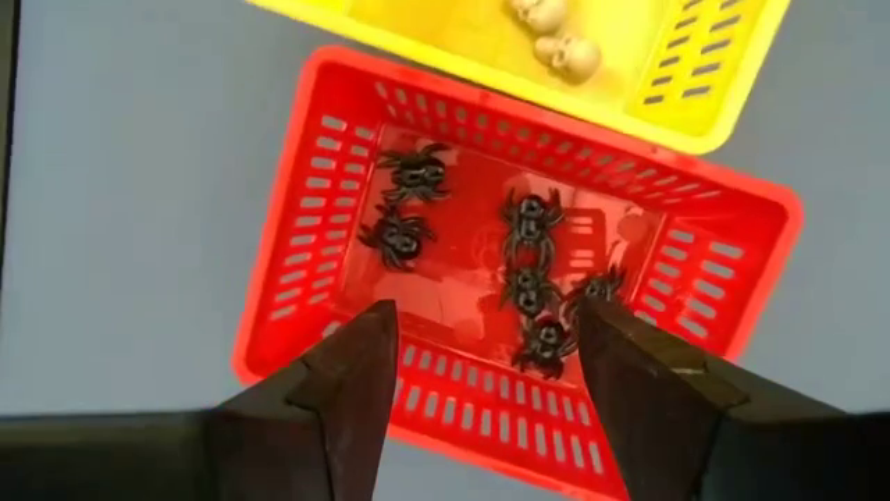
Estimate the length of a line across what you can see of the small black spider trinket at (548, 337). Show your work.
Actual size ~ 2.4 cm
Edges: (540, 370), (553, 319)
Apparent size = sqrt((553 - 540)**2 + (370 - 319)**2) = 53 px
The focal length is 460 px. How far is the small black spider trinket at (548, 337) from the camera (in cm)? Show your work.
Depth = focal length * actual size / apparent size = 460 * 2.4 / 53 = 20.8 cm
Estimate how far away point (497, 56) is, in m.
0.181
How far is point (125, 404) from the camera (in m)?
0.223
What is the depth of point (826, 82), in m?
0.175
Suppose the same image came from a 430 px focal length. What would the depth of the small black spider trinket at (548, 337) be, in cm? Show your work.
Depth = focal length * actual size / apparent size = 430 * 2.4 / 53 = 19.5 cm
